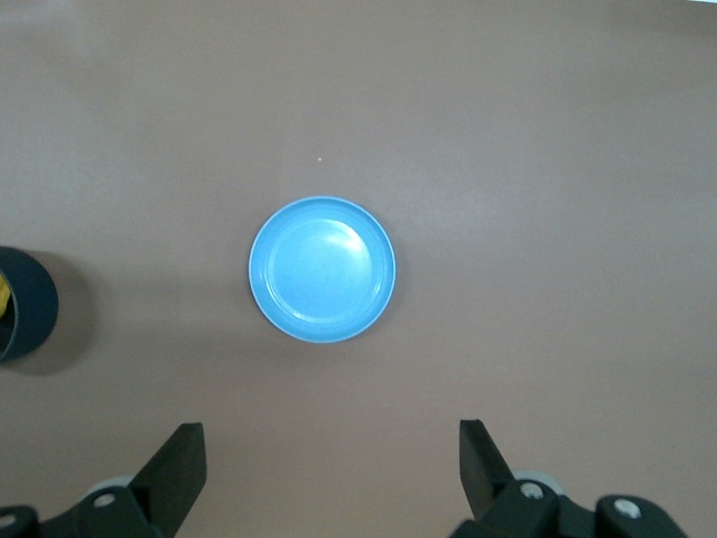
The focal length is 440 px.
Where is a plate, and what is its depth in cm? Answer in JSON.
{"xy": [322, 260], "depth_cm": 60.1}
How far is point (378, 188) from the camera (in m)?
0.60
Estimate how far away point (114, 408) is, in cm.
61.4
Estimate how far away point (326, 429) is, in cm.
62.4
